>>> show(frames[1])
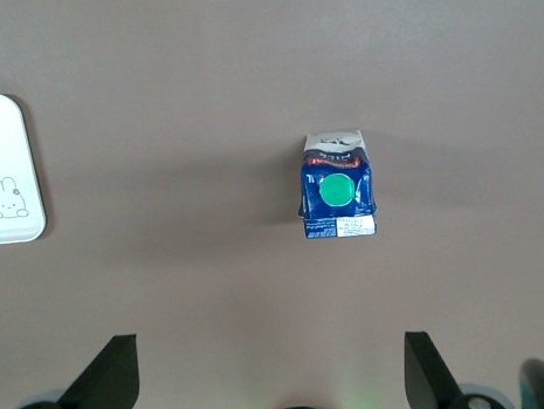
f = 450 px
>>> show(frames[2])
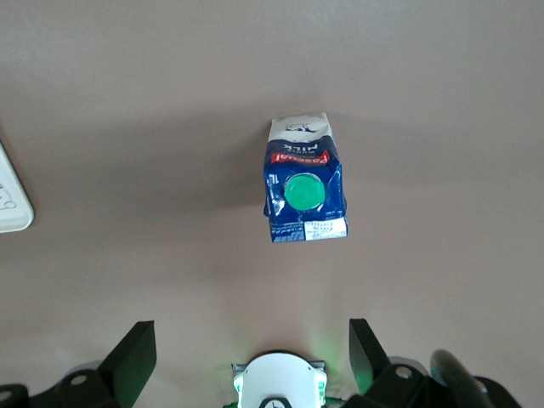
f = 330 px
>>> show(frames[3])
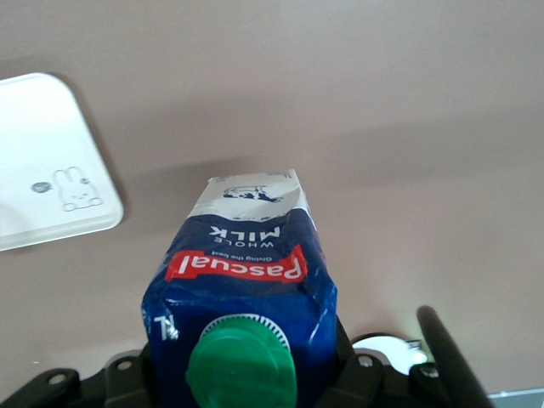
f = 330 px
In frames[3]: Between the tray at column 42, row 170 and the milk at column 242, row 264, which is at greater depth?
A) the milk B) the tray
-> B
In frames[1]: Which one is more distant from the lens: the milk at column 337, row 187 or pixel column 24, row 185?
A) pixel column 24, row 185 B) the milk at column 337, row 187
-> A
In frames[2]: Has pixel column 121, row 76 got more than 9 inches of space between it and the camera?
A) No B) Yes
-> B
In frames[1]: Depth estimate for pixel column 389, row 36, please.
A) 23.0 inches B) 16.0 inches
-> A
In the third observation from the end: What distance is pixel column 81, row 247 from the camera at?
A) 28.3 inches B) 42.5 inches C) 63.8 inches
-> A
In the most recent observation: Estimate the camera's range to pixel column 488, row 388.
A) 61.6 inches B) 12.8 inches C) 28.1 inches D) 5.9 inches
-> C
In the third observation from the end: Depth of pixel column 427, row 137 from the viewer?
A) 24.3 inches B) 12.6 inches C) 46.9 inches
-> A
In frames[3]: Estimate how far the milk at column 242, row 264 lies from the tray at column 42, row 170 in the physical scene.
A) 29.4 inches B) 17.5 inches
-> B
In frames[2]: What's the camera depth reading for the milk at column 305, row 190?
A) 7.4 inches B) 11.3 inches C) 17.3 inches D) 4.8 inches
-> B
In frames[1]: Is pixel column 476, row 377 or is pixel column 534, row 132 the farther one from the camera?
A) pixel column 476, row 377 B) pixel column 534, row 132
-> A
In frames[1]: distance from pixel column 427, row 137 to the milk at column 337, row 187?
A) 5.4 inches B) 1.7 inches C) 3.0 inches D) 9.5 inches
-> D
